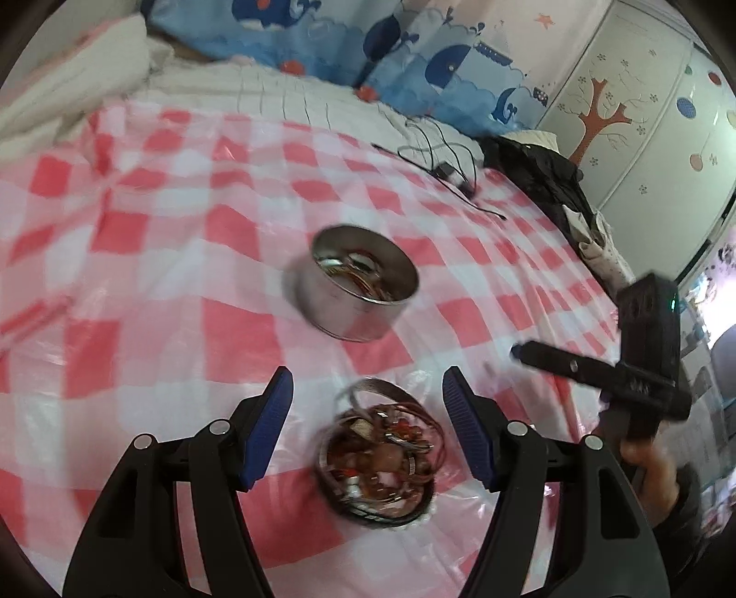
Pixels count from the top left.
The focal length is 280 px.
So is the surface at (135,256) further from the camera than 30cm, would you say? no
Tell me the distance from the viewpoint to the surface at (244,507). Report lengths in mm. Roughly 107mm.
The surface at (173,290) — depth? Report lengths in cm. Roughly 15.0cm from the viewpoint.
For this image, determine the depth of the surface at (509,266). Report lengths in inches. Looks like 16.7in.
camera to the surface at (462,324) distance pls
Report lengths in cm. 28.1cm, roughly.
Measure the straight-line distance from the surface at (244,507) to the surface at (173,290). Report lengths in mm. The distance is about 135mm.
